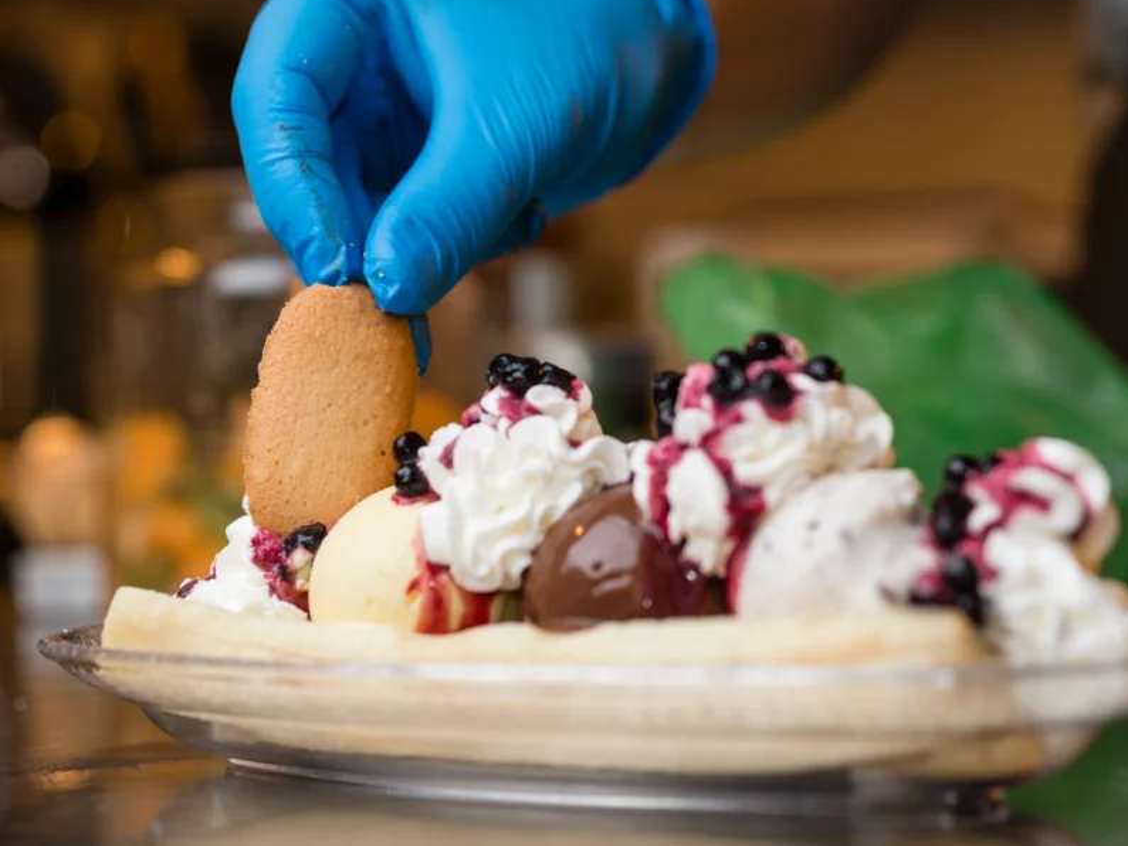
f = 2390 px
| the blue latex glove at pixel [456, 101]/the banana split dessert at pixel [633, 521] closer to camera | banana split dessert |
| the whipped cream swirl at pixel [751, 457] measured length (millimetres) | 49 |
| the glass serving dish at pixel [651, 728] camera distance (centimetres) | 41.8 |
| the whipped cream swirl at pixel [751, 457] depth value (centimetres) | 45.7 |
